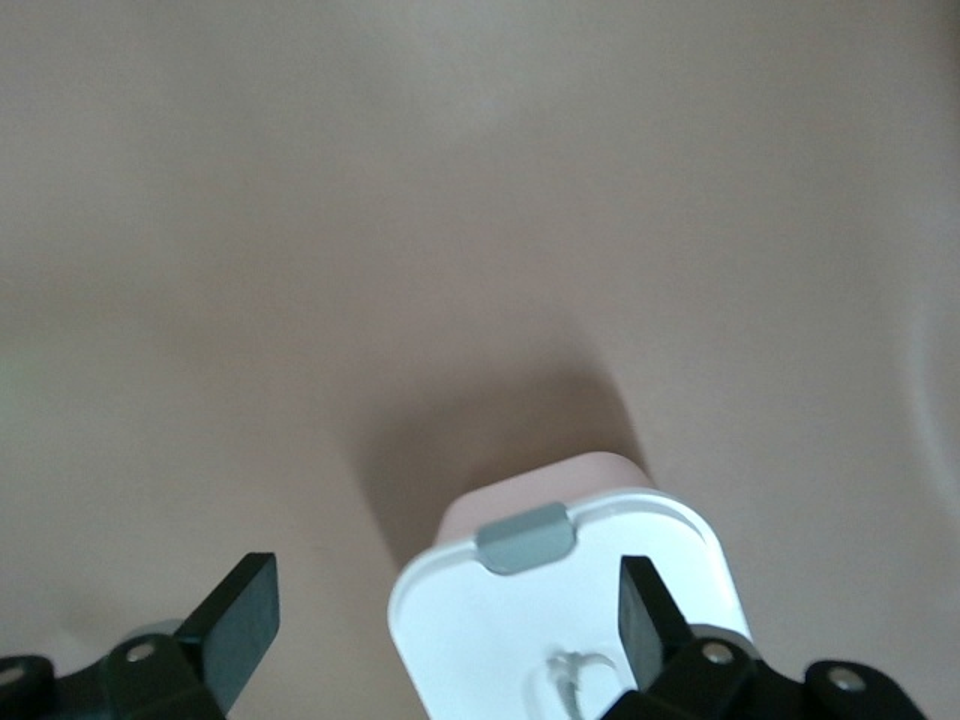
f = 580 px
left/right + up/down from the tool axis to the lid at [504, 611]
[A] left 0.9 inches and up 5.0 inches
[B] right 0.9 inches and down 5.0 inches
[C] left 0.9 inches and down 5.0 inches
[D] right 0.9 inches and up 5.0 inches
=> B
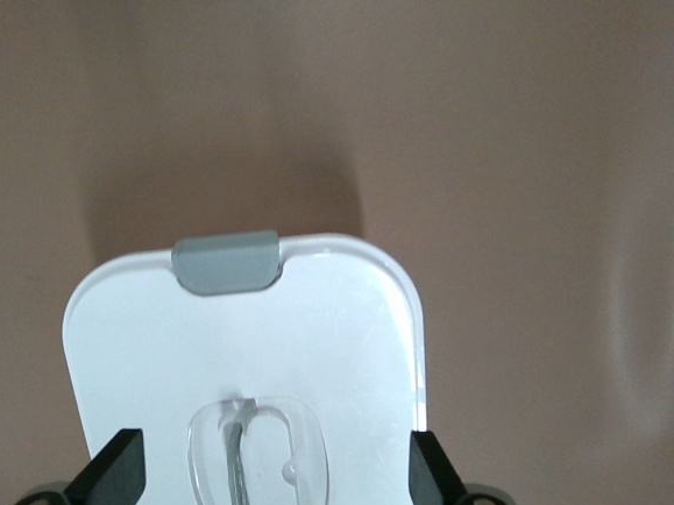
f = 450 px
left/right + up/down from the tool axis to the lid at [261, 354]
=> left 0.7 inches and up 0.2 inches
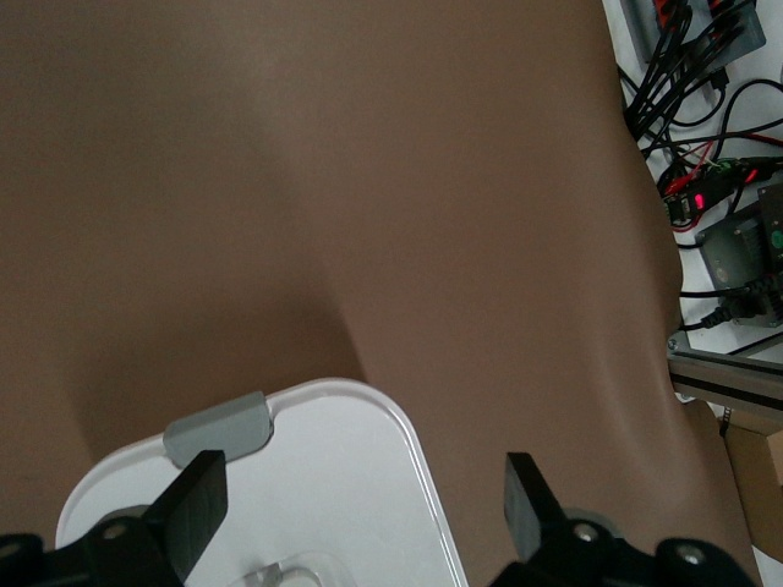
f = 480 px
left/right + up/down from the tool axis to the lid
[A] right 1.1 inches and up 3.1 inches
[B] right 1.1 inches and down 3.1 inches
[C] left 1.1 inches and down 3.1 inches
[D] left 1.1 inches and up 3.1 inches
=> C
